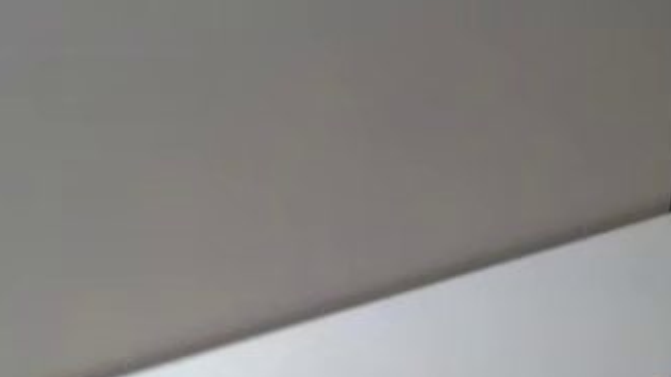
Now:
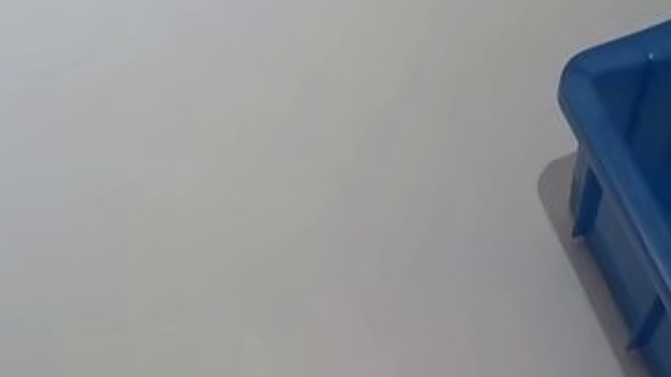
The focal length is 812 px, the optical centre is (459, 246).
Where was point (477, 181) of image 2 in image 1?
out of view
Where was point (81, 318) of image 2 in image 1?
out of view
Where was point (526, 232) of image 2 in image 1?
out of view
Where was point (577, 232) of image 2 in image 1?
out of view
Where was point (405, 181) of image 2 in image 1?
out of view
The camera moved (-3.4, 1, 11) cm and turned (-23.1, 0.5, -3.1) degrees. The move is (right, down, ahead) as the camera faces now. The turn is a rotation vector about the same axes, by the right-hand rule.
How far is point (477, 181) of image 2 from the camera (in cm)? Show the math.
In image 1: out of view, so can't triangulate
Depth ≈ 30.2 cm
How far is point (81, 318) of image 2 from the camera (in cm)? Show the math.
In image 1: out of view, so can't triangulate
Depth ≈ 27.5 cm
